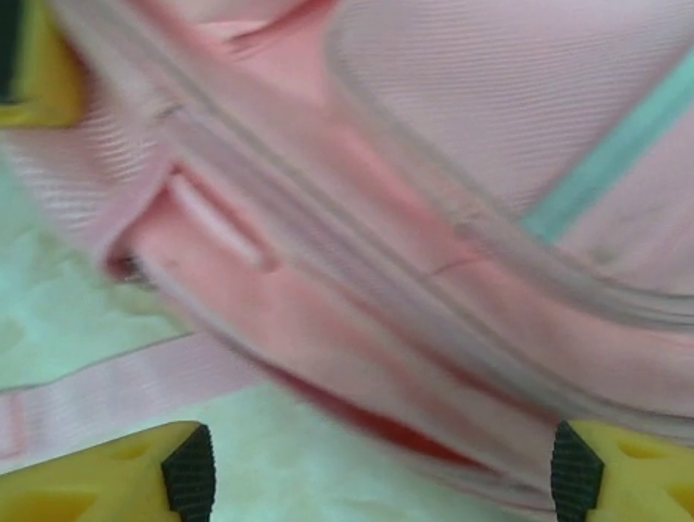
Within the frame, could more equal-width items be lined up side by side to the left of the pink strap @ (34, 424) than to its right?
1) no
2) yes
1) no
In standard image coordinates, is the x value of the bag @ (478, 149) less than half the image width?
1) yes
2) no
2) no
